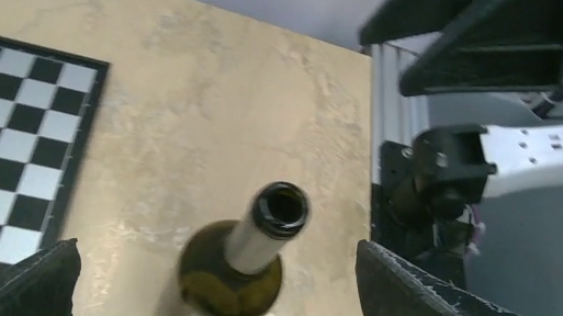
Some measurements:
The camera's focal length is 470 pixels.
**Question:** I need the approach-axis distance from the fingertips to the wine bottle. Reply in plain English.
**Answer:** 66mm more.

